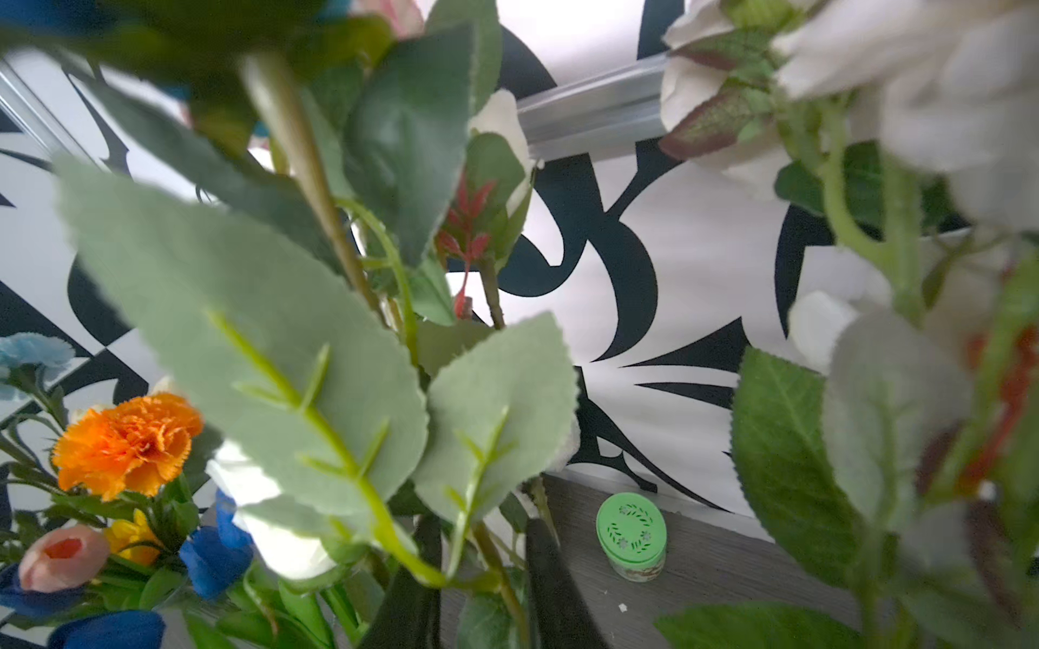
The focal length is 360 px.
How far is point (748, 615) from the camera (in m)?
0.09
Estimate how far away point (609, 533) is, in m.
0.38
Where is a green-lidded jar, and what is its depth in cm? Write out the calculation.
Pixel: (629, 521)
Edge pixels: (598, 537), (666, 537)
Span in the image = 666 - 598 = 68 px
Physical span: about 6.6 cm
Distance = focal length * physical span / span in the image = 360 * 6.6 / 68 = 34.9 cm
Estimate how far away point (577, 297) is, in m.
0.33
